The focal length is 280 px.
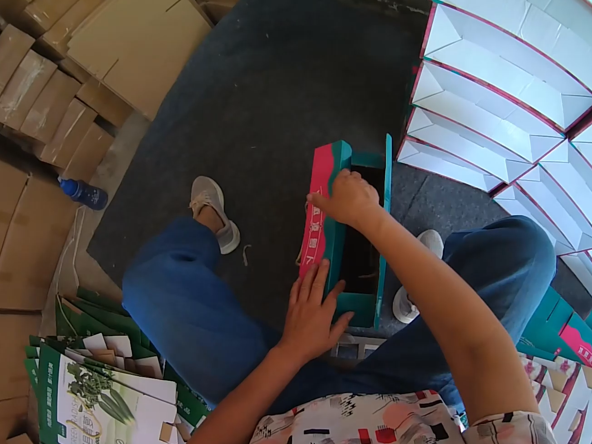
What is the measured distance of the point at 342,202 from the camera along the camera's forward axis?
1.259 ft

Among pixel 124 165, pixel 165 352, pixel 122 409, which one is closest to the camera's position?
pixel 165 352

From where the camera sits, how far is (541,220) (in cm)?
59.7

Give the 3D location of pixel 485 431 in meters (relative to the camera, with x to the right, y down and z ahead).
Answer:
(0.159, 0.165, 0.141)

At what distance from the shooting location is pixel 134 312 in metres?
0.330

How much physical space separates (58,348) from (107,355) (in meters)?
0.157

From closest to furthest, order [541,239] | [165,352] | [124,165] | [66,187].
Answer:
1. [541,239]
2. [165,352]
3. [66,187]
4. [124,165]

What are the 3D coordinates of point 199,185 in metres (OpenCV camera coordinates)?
(-0.284, -0.112, 0.793)

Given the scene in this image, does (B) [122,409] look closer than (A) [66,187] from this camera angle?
Yes

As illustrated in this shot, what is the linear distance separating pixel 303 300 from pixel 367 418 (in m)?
0.206

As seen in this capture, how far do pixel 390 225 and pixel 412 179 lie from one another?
0.503m

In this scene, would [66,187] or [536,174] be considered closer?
[536,174]

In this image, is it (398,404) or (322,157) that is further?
(322,157)

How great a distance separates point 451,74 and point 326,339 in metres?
0.504

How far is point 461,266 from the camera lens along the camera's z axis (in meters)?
0.355

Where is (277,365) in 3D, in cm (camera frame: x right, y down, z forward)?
(-2.7, 20.4, 36.2)

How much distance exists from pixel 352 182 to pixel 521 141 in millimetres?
416

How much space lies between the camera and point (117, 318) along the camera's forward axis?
68.2cm

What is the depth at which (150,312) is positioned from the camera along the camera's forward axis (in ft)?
1.083

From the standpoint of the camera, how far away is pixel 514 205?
0.660 meters

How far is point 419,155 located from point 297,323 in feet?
1.918

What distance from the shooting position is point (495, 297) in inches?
10.66

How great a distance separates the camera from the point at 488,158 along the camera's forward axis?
1.886ft
